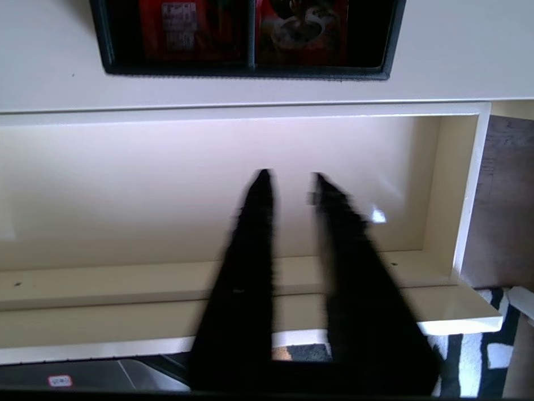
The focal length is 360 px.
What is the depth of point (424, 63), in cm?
26.7
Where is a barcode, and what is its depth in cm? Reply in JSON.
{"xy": [183, 17], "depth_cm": 23.7}
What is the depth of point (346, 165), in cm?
41.5
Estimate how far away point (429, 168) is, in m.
0.42
